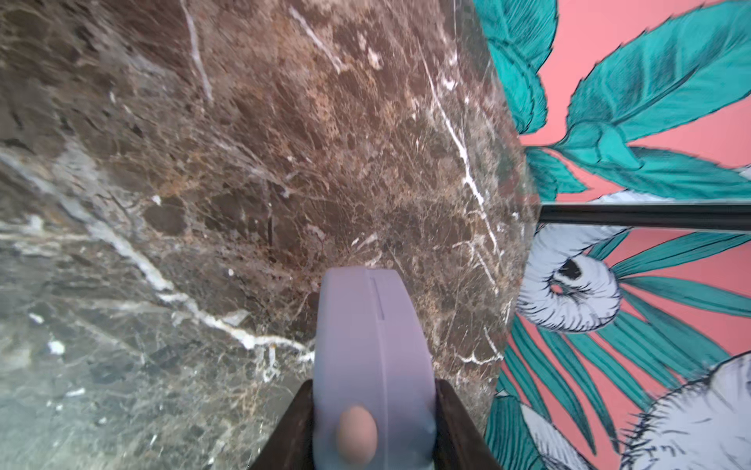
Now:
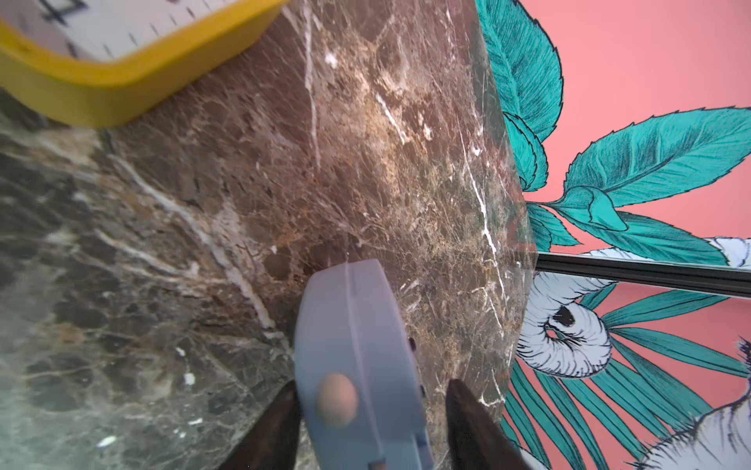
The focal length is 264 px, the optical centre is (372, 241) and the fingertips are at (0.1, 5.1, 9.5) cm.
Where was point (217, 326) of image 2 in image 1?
[86, 289]
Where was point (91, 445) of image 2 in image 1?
out of view
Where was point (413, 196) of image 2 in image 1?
[360, 137]
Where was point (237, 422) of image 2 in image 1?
[136, 391]
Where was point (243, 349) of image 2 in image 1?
[132, 313]
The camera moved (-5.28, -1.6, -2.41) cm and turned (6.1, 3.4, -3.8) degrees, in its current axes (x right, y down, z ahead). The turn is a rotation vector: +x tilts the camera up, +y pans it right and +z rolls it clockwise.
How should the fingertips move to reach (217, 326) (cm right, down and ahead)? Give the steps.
Match in image 1: (86, 289)
Lens distortion: small
With the camera's turn undone = (86, 289) rotated by (-6.1, -3.4, 3.8) degrees = (38, 302)
Shift in x = 38 − 217 = -179 px
Pixels from centre = 38 − 372 = -334 px
Depth = (focal length × move right − pixels from centre × move ahead) / shift = (264 × (-5.28) − (-334) × (-2.41)) / (-179) = (-1393.92 − 804.94) / (-179) = -2198.86 / (-179) = 12.3 cm
Right of the camera ≈ -7.2 cm
Down from the camera ≈ 3.7 cm
From the fingertips = (right, down, depth) − fingertips = (-7.2, 3.7, 12.3) − (0.1, 5.1, 9.5) = (-7.3, -1.4, 2.8) cm
Would the fingertips close on that exact spot? no
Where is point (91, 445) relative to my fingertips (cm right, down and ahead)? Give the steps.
Match in image 1: out of view, so can't triangulate
Depth by eye ≈ 9.5 cm
Right of the camera ≈ -10.2 cm
Down from the camera ≈ 6.9 cm
From the fingertips = (right, down, depth) − fingertips = (-10.2, 6.9, 9.5) − (0.1, 5.1, 9.5) = (-10.3, 1.8, 0.0) cm
Would the fingertips close on that exact spot? no
